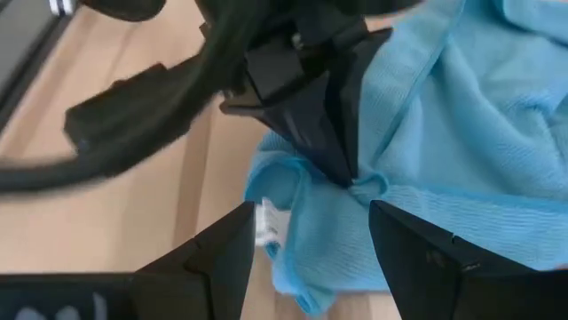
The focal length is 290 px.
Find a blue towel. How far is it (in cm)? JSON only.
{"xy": [464, 115], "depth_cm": 18.4}
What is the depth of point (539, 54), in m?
0.206
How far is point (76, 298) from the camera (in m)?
0.036
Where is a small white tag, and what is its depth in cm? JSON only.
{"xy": [272, 219], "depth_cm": 14.8}
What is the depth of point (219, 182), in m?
0.173
